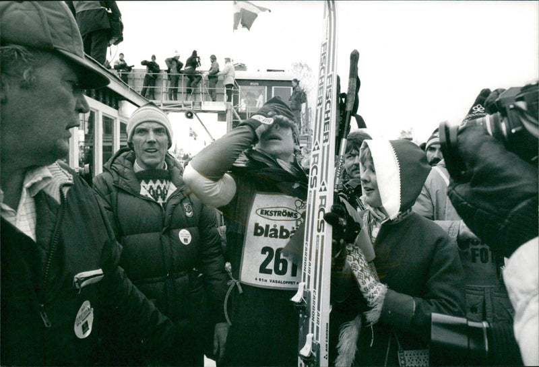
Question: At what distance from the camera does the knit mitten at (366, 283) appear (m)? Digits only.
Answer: 1.20

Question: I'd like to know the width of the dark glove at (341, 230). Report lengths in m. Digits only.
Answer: 0.12

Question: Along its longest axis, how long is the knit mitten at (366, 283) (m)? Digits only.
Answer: 0.24

